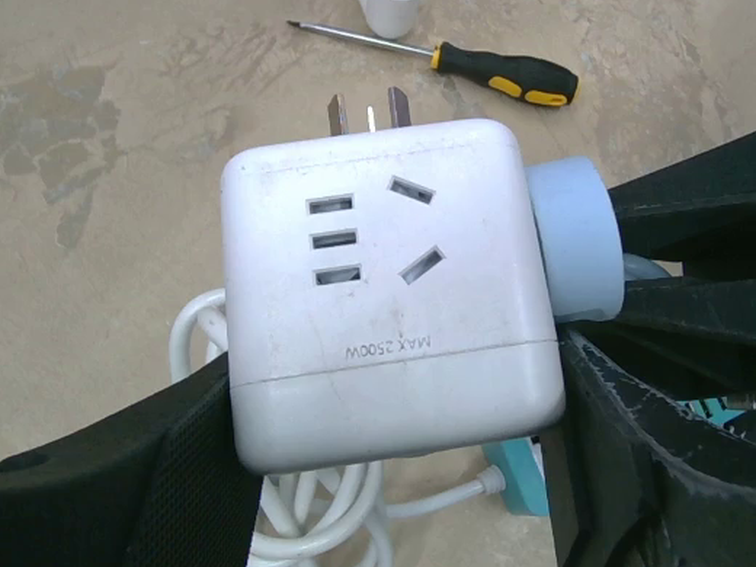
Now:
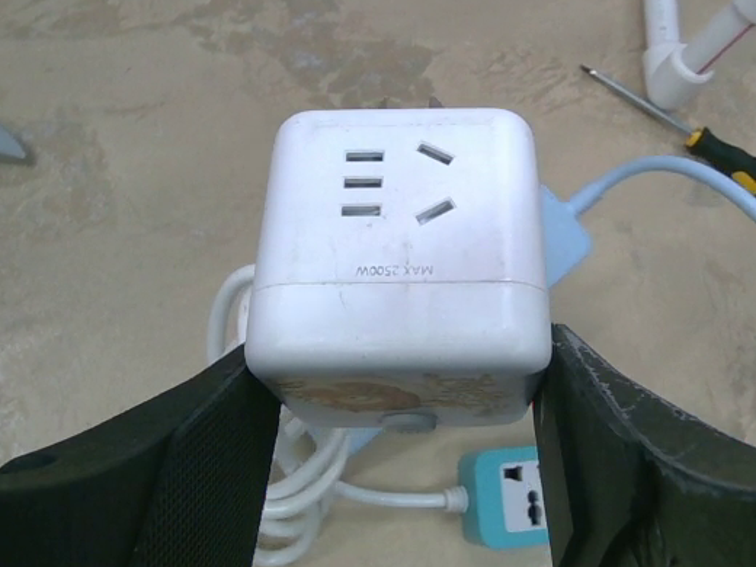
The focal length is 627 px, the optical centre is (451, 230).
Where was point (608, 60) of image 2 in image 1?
[319, 4]
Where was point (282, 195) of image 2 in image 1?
moved
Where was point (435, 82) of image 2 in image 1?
[118, 101]
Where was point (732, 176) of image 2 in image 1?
[488, 85]
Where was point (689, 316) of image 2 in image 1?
hidden
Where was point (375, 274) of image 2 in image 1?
moved
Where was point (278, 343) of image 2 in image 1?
moved
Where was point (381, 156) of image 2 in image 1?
moved
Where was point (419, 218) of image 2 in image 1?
moved
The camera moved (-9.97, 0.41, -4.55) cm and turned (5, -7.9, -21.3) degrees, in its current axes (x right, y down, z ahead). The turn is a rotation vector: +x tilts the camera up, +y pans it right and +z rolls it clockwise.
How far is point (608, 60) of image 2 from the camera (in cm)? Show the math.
Same point in image 1: (319, 4)
Lens distortion: small
Without the rotation = (319, 4) rotated by (-5, 7.9, 21.3) degrees = (485, 50)
Parallax in x = 485 - 608 = -123 px
Pixels from centre = 485 - 451 = 34 px
Depth = (focal length · move right - pixels from centre · move ahead) / parallax = (627 · (-9.97) - 34 · (-4.55)) / (-123) = (-6251.19 - (-154.7)) / (-123) = -6096.49 / (-123) = 49.6 cm
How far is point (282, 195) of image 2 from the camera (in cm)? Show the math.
Same point in image 1: it moved, so can't triangulate
Depth by eye ≈ 11.9 cm
